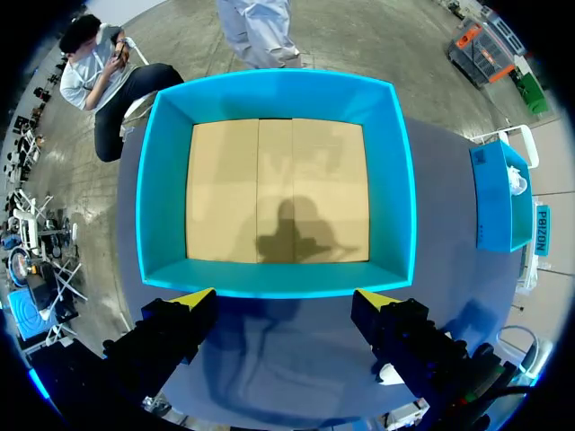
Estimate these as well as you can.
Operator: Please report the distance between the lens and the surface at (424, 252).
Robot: 345 mm
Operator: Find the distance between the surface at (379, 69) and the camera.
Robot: 1121 mm
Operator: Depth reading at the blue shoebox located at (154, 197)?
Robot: 236 mm
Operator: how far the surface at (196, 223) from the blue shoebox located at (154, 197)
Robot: 113 mm
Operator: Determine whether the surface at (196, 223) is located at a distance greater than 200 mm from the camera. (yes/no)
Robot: yes
